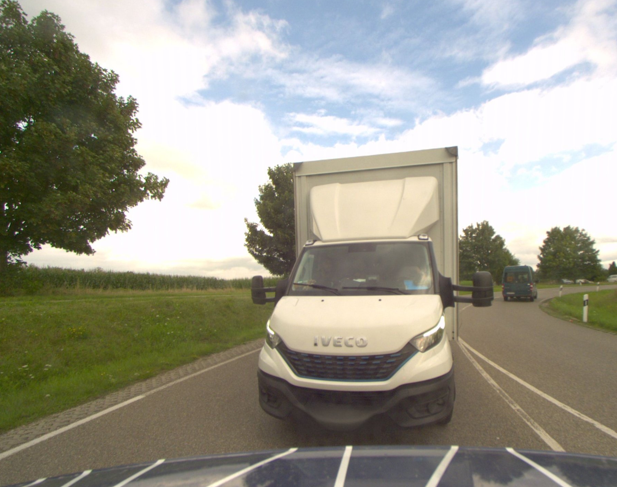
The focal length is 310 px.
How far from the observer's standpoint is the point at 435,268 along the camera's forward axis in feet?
14.4

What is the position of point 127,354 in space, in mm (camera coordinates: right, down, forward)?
(-4083, 2579, 7561)

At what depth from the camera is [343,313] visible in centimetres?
279

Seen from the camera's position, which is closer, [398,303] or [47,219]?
[398,303]

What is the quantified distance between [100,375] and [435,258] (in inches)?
254

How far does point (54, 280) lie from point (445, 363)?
27.8 meters

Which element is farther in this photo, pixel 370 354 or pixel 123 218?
pixel 123 218

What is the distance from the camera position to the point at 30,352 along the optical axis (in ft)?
21.8

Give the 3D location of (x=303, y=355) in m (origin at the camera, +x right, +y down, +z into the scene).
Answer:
(-0.02, 0.98, 2.66)

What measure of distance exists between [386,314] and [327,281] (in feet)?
4.69

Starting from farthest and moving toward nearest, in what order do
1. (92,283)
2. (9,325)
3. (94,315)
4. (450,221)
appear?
(92,283)
(94,315)
(9,325)
(450,221)

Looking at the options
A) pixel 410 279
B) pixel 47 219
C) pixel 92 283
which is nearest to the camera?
pixel 410 279

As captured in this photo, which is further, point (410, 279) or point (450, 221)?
point (450, 221)

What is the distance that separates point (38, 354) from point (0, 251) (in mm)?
8094

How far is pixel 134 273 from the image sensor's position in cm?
3138

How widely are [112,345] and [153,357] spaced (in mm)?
956

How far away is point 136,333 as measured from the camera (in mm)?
8628

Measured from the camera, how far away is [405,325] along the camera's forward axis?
108 inches

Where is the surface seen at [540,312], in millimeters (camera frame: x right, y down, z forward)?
(12100, 3445, 14351)

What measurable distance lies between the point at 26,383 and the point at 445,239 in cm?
739

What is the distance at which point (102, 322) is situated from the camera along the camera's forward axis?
8447 mm

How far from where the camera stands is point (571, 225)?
169 ft

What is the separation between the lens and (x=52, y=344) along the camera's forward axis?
7.10 meters
